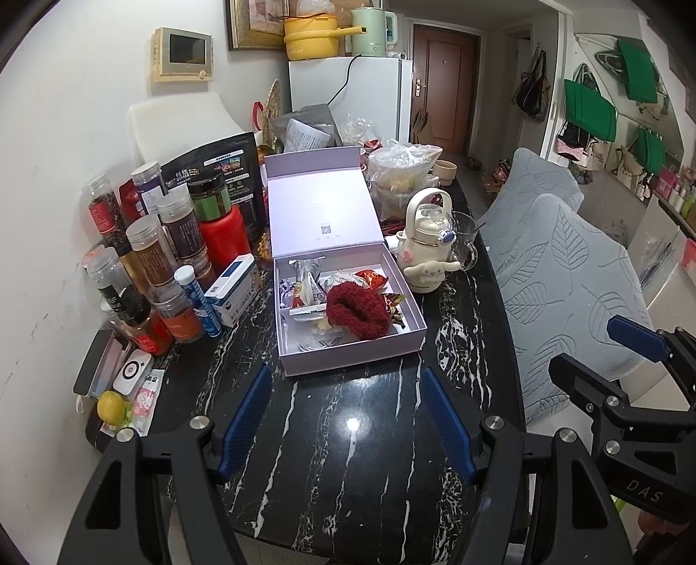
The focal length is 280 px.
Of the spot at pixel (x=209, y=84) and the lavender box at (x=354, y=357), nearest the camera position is the lavender box at (x=354, y=357).
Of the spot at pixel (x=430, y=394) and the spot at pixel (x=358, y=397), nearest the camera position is the spot at pixel (x=430, y=394).
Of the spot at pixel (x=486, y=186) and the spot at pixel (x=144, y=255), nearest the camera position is the spot at pixel (x=144, y=255).
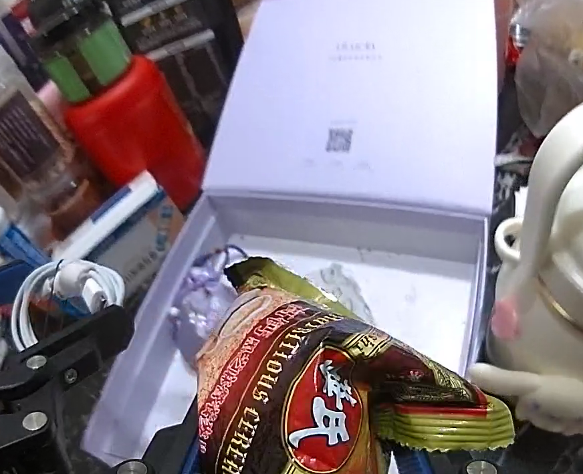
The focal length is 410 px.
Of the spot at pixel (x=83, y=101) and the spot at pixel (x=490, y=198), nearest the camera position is the spot at pixel (x=490, y=198).
